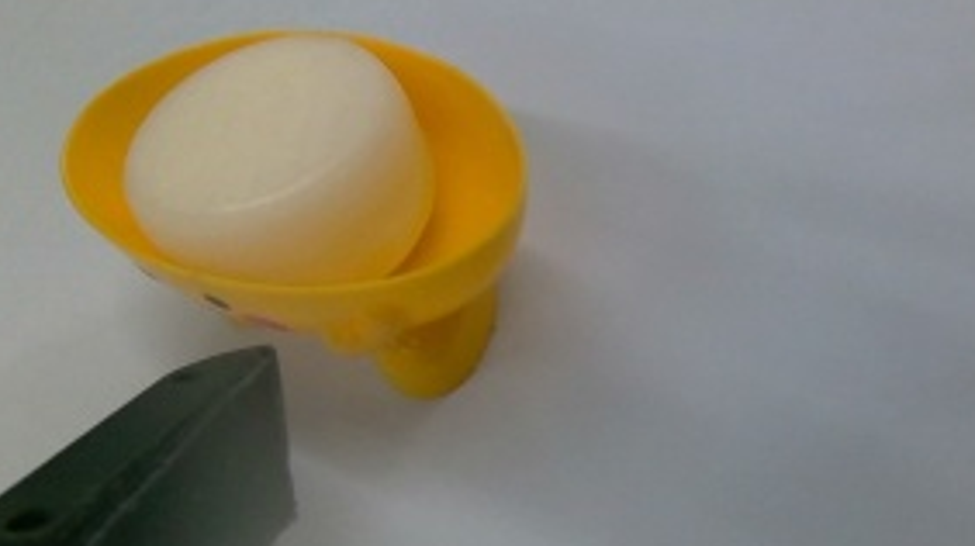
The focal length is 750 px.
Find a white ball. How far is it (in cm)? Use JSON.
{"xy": [274, 157], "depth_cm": 15.9}
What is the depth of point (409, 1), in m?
0.29
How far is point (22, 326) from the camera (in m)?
0.23
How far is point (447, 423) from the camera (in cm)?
18.9
